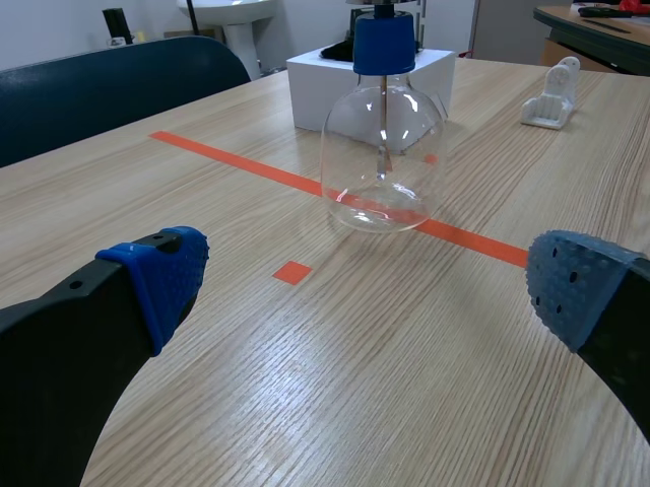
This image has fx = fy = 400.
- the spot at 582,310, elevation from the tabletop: 10.6 cm.
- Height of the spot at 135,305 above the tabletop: 11.2 cm.
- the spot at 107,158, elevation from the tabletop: 0.0 cm.
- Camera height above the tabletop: 17.1 cm.
